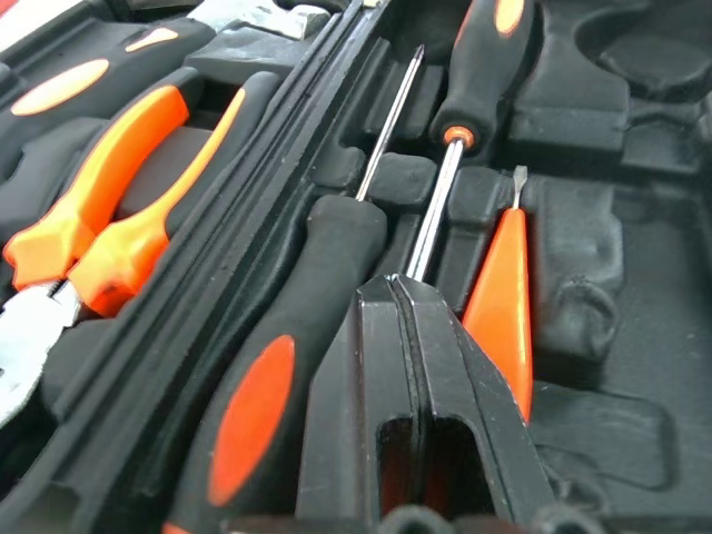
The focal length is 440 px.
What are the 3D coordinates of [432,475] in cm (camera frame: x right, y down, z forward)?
(1.1, 2.8, 6.1)

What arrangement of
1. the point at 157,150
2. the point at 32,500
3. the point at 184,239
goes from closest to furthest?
1. the point at 32,500
2. the point at 184,239
3. the point at 157,150

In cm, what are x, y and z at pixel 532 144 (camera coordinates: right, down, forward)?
(5.2, -3.8, 13.0)

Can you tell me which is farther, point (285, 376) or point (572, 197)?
point (572, 197)

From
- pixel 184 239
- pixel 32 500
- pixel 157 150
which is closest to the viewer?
pixel 32 500

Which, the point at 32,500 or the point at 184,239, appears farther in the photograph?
the point at 184,239

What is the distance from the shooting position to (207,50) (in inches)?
6.54

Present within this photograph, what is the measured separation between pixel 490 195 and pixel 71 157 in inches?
4.83

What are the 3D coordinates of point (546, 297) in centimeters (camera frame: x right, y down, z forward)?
(4.2, 0.6, 9.7)

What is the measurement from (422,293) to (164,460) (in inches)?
2.27

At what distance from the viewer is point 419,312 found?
0.077m

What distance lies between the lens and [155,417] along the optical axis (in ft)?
0.273

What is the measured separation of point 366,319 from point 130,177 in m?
0.097

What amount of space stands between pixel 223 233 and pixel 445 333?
63 millimetres

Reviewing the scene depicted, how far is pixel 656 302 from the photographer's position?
109 millimetres

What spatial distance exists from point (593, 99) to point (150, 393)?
14.6cm

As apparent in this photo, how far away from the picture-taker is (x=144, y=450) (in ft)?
0.261

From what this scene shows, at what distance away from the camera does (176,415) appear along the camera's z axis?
0.283 ft

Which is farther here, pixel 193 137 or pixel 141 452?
pixel 193 137

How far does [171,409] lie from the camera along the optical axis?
3.39 inches

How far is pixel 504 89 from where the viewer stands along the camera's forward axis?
0.458 feet

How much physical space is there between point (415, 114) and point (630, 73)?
0.240ft

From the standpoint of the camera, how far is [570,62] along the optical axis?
14.5 centimetres
